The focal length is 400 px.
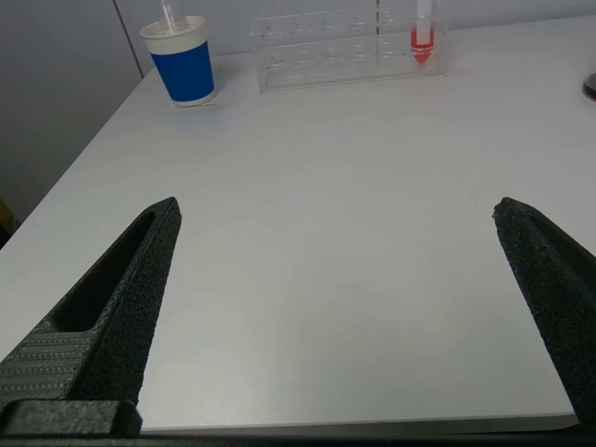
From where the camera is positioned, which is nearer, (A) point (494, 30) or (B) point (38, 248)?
(B) point (38, 248)

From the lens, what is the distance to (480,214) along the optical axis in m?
0.305

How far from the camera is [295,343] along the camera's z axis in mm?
242

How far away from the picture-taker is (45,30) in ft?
2.159

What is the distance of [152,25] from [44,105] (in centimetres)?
38.7

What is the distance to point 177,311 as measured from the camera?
27.1cm

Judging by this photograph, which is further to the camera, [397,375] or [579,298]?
[397,375]

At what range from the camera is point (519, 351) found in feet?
0.719

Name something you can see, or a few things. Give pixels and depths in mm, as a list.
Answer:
- red test tube [421,37]: 487 mm
- blue paper cup [180,62]: 482 mm

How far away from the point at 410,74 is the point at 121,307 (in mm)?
513

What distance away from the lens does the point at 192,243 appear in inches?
12.66

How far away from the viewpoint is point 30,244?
1.145 feet

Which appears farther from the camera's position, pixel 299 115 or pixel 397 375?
pixel 299 115

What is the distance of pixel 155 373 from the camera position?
0.239 metres

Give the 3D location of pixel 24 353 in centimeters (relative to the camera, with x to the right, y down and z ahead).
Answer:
(-4.8, 2.3, 7.1)

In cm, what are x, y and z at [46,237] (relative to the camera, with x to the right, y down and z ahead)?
(-22.1, 1.2, 35.4)

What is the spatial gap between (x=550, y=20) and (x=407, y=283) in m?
0.602

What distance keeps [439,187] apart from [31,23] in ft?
2.300
